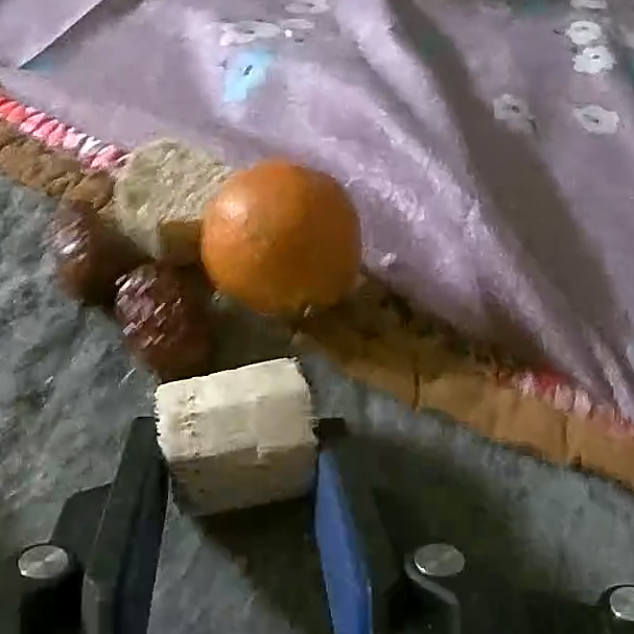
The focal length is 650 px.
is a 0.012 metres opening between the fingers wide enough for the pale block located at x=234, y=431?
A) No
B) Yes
A
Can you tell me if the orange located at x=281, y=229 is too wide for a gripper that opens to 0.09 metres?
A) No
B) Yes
A
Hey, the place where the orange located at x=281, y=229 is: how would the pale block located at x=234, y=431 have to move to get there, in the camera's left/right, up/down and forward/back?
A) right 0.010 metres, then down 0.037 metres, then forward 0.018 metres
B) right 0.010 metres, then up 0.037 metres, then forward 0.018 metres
B
